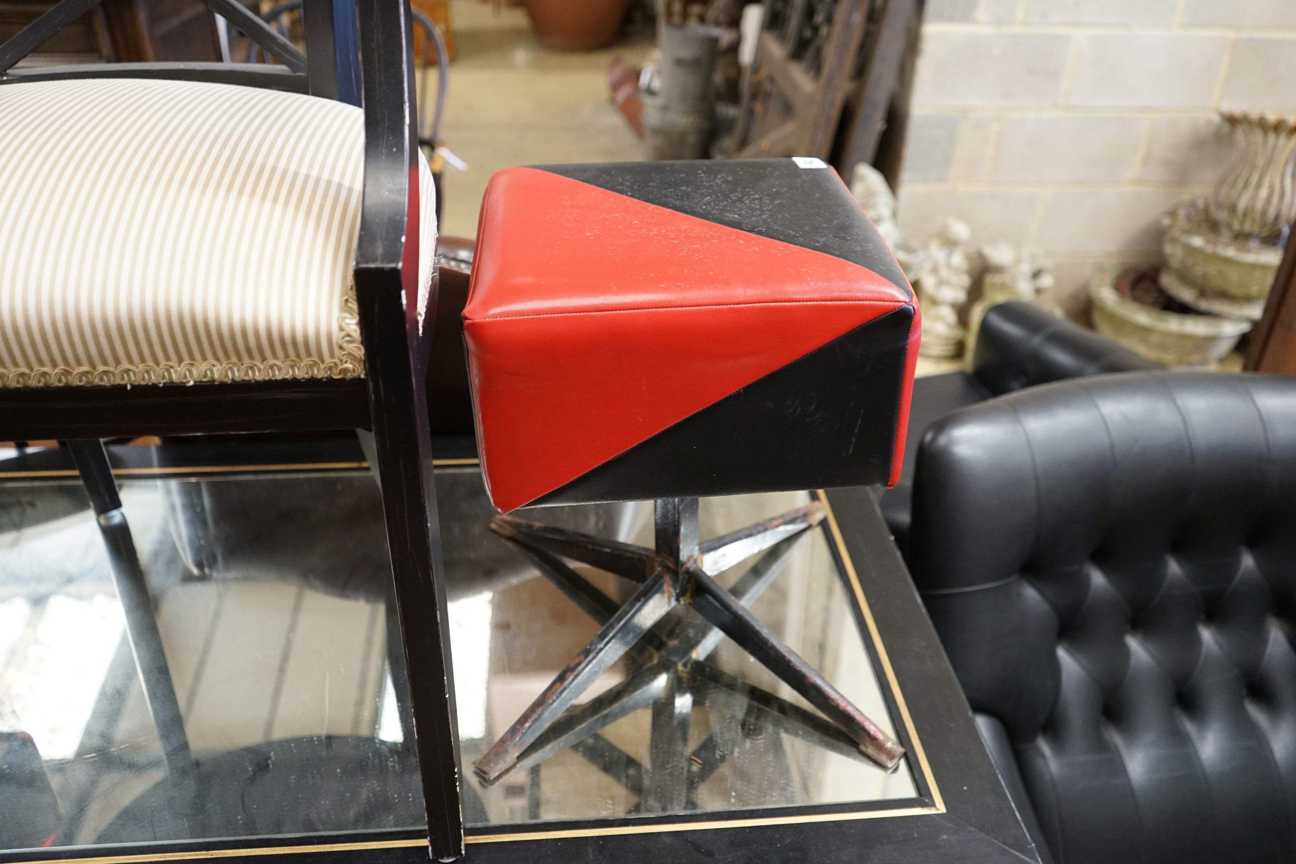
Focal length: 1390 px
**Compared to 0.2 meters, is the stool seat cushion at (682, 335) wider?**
yes

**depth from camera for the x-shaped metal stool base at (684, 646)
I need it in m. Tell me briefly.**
It's roughly 1.40 meters from the lens.

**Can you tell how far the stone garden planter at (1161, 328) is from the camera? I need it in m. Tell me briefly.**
2.85 meters or so.

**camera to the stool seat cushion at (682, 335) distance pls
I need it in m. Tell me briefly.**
About 1.06 meters from the camera.

